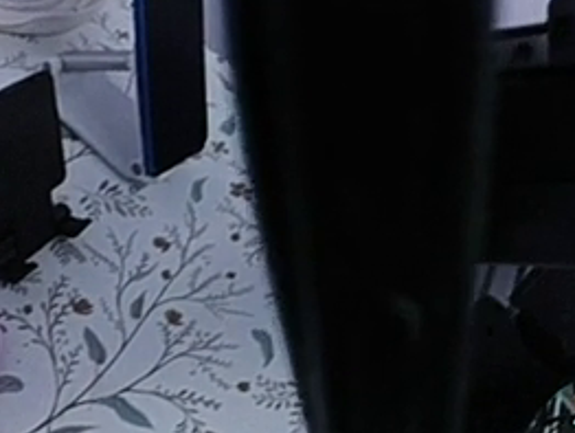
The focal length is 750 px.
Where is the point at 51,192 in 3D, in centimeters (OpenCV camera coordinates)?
(-13.4, -1.3, 41.2)

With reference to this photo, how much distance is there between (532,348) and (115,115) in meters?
0.331

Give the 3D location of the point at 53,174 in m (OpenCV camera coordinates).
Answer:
(-0.133, -0.023, 0.411)

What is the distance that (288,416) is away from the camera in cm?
42.3

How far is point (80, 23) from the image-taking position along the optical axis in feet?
1.922

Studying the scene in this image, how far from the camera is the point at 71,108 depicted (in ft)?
1.680

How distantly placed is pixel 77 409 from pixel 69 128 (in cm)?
21.5

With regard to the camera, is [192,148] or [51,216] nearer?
[51,216]

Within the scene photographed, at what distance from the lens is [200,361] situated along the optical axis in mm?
421

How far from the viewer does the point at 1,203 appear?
0.373 metres

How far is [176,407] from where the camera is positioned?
39.0 centimetres

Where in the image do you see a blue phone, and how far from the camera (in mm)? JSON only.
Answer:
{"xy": [165, 53], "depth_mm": 464}

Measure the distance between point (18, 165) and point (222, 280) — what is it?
0.154 metres

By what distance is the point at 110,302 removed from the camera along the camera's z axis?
41.8 centimetres

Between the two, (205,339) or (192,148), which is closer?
(205,339)

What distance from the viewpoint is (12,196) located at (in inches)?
14.99

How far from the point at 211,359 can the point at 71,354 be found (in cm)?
8.4
